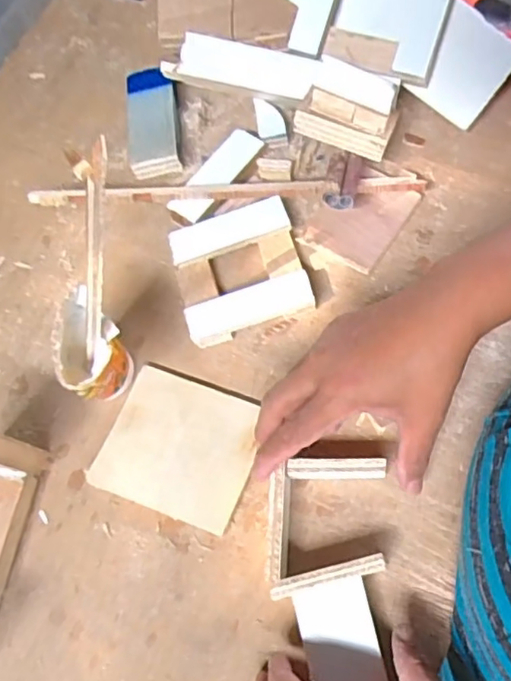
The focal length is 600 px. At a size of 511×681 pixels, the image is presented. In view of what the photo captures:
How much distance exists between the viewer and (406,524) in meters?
0.369

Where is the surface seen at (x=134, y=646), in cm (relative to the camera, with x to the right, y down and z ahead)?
(-7.5, 19.3, 36.6)

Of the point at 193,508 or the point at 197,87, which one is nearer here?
the point at 193,508

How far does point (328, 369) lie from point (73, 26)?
1.383 feet

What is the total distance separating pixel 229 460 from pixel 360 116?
25.9 cm

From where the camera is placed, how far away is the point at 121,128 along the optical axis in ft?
1.755

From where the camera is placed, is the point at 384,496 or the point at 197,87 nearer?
the point at 384,496

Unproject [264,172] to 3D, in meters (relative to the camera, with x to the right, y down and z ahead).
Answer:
(0.010, -0.127, 0.486)

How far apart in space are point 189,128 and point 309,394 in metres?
0.270

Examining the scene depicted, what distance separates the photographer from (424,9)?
1.566 ft

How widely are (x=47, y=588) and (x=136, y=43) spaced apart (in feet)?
1.463

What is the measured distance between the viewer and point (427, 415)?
1.086 feet

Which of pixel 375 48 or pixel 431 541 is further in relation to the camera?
pixel 375 48

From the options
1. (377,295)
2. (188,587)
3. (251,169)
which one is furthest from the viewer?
(251,169)

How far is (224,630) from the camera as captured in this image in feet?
1.186

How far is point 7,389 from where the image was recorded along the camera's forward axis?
0.453m

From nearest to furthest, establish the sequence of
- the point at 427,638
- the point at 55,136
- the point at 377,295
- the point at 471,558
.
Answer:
1. the point at 471,558
2. the point at 427,638
3. the point at 377,295
4. the point at 55,136

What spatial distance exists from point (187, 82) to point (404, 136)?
0.574 ft

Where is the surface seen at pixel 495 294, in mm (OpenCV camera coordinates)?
(133, -25, 320)

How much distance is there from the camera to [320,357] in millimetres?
349

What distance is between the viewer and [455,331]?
323 millimetres

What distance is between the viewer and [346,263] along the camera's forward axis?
1.470 feet

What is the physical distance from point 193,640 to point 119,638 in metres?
0.047
